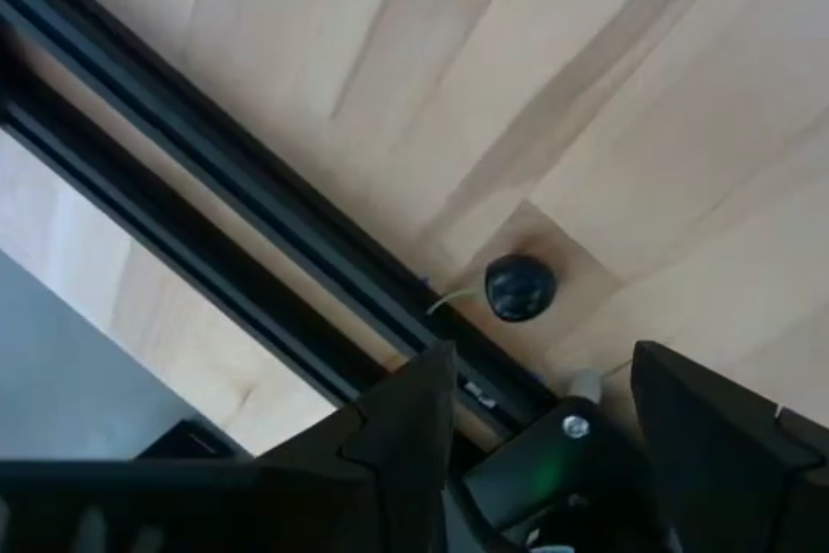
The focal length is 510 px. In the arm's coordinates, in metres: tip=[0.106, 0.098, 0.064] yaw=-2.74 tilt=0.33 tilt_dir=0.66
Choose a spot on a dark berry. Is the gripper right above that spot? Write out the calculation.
Dark berry: at (518, 286)
Spot straight below the gripper: (578, 261)
Gap right in the image ≈ -0.016 m
Gap up in the image ≈ -0.005 m
Image right, in the arm's axes = (cos(yaw), sin(yaw)) = (cos(-2.74), sin(-2.74)) = (-0.920, -0.391)
Image up, in the arm's axes = (-sin(yaw), cos(yaw)) = (0.391, -0.920)
Move = gap right · image right + gap up · image up = -0.016 · (-0.920, -0.391) + (-0.005) · (0.391, -0.920) = (0.013, 0.011) m
New position = tip + move = (0.106, 0.098) + (0.013, 0.011) = (0.119, 0.109) m
Distance to move = √(0.013² + 0.011²) = 0.017 m
Lined up (within 0.02 m)? 0.017 < 0.02, so yes
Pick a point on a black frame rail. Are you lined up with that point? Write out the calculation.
Black frame rail: at (215, 256)
Spot straight below the gripper: (578, 261)
Gap right in the image ≈ -0.133 m
Gap up in the image ≈ -0.009 m
Image right, in the arm's axes = (cos(yaw), sin(yaw)) = (cos(-2.74), sin(-2.74)) = (-0.920, -0.391)
Image up, in the arm's axes = (-sin(yaw), cos(yaw)) = (0.391, -0.920)
Move = gap right · image right + gap up · image up = -0.133 · (-0.920, -0.391) + (-0.009) · (0.391, -0.920) = (0.119, 0.060) m
New position = tip + move = (0.106, 0.098) + (0.119, 0.060) = (0.225, 0.158) m
Distance to move = √(0.119² + 0.060²) = 0.133 m
Lined up (within 0.02 m)? 0.133 ≥ 0.02, so no
